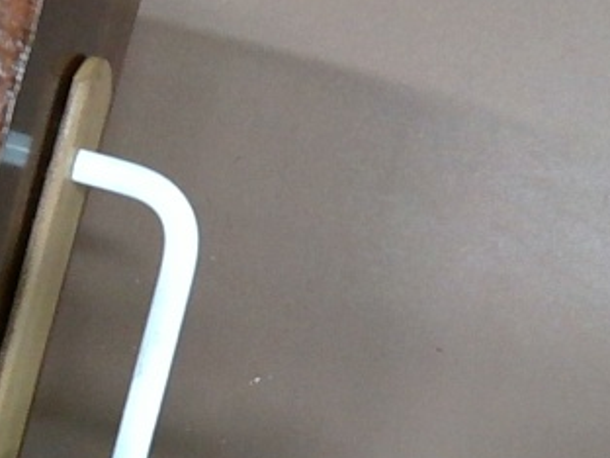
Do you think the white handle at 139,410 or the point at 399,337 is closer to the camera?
The white handle at 139,410.
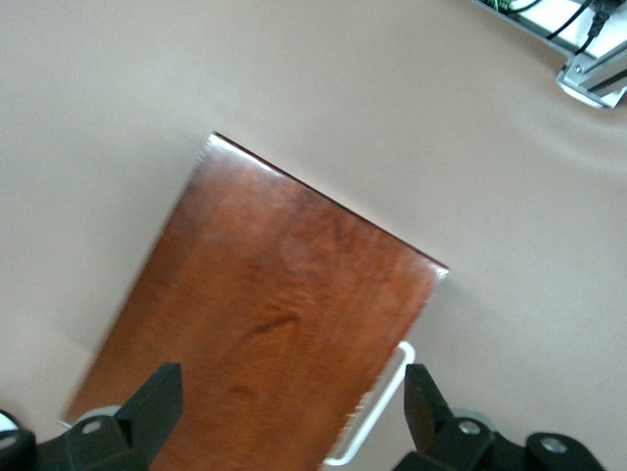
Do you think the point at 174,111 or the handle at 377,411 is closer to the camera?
The handle at 377,411.
